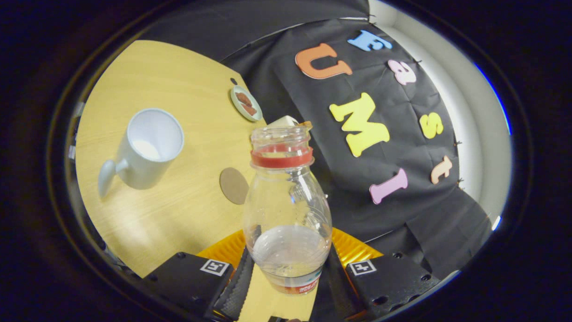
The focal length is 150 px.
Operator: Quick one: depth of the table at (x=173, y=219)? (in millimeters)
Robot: 174 mm
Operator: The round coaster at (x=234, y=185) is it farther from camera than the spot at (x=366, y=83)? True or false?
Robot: false
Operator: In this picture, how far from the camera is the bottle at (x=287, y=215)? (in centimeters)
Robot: 8.2 cm
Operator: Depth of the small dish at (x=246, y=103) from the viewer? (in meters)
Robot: 0.653 m
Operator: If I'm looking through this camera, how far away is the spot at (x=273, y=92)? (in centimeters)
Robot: 78.2 cm
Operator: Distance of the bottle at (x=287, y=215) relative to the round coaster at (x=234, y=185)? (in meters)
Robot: 0.298 m
